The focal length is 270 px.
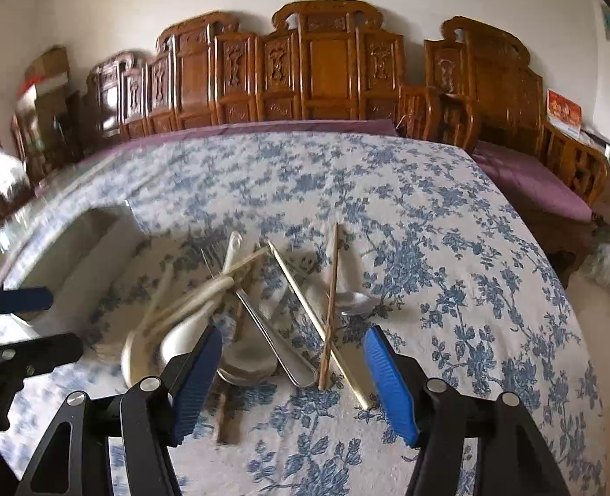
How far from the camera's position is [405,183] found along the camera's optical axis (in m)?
0.414

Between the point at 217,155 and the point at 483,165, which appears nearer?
the point at 217,155

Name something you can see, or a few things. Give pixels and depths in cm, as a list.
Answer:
- tray (88, 240): 32.1 cm
- metal spoon (357, 303): 23.0 cm
- wooden chopstick (330, 301): 22.9 cm

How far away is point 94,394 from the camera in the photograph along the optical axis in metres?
0.158

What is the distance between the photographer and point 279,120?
3.964ft

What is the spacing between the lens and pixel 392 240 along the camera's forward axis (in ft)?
0.988

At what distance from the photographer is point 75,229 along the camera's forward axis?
29.5 centimetres

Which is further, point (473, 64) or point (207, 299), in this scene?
point (473, 64)

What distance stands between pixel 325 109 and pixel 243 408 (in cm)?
125.9

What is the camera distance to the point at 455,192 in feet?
1.298

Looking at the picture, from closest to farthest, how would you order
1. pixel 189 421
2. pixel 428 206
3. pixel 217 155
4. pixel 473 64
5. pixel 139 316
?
pixel 189 421
pixel 139 316
pixel 428 206
pixel 217 155
pixel 473 64

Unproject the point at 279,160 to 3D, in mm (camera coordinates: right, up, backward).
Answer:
(-48, 166, -496)

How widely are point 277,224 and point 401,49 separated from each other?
3.889ft

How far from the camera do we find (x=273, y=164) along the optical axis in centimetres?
48.2

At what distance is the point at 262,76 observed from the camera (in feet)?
3.678

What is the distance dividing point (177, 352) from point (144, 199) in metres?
0.357

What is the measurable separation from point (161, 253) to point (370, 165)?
0.372m

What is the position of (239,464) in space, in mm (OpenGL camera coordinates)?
(-42, -141, -132)
